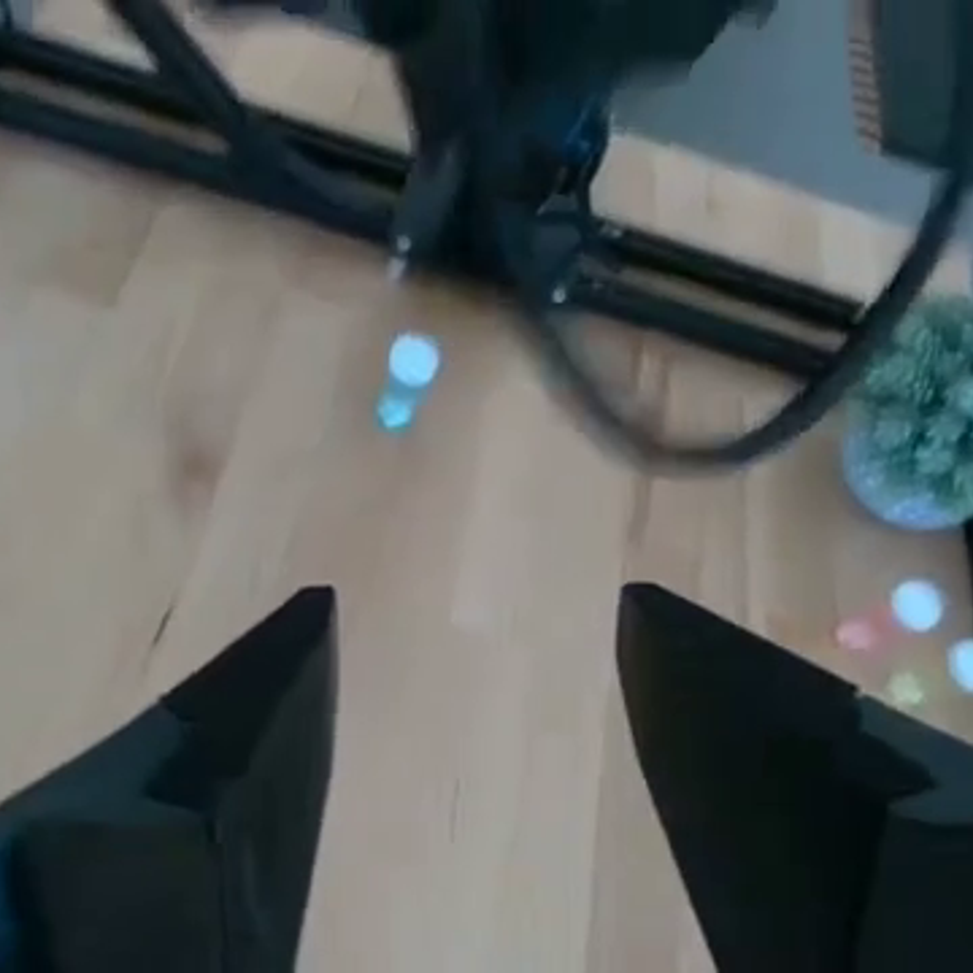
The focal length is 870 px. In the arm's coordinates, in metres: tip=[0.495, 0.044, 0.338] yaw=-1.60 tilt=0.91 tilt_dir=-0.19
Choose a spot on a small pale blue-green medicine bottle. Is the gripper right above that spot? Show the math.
Small pale blue-green medicine bottle: pixel (414, 355)
Going straight down, the gripper lands at: (282, 896)
Offset right in the image: about 0.047 m
Offset up in the image: about 0.262 m
Image right, in the arm's axes = (cos(yaw), sin(yaw)) = (cos(-1.60), sin(-1.60)) = (-0.029, -1.000)
Image up, in the arm's axes = (-sin(yaw), cos(yaw)) = (1.000, -0.029)
Move = offset right * image right + offset up * image up = 0.047 * (-0.029, -1.000) + 0.262 * (1.000, -0.029) = (0.261, -0.055) m
New position = tip + move = (0.495, 0.044) + (0.261, -0.055) = (0.756, -0.011) m
Distance to move = sqrt(0.261^2 + (-0.055)^2) = 0.267 m
Lined up (within 0.02 m)? 0.267 >= 0.02, so no
